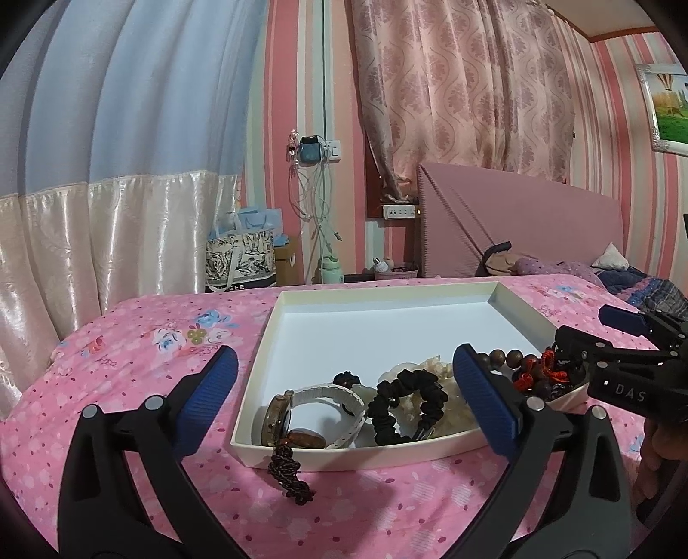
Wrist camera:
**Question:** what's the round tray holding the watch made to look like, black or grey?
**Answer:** The tray isn't round or dark, it's a white rectangular one.

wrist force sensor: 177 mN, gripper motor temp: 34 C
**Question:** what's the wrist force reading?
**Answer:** 177 mN

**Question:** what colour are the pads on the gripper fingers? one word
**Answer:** Blue

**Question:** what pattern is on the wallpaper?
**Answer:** vertical stripes

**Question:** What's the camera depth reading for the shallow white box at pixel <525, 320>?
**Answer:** About 29.0 centimeters

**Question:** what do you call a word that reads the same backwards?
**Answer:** a palindrome

